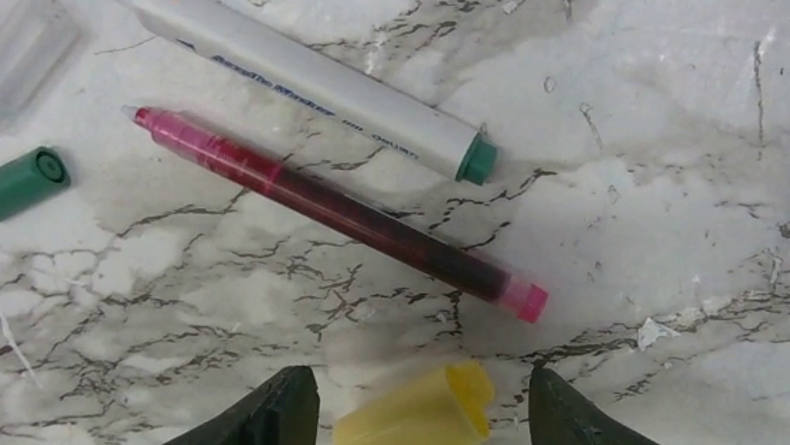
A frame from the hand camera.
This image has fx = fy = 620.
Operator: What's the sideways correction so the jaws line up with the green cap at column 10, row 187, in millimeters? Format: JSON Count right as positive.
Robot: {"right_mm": -112}
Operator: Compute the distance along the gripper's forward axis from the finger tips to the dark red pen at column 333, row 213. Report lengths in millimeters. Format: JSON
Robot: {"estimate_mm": 37}
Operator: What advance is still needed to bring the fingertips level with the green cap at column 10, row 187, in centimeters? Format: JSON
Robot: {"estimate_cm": 5.0}
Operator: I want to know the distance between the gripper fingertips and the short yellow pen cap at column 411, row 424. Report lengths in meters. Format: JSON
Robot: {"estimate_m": 0.019}
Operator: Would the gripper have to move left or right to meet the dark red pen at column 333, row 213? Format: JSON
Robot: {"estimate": "left"}
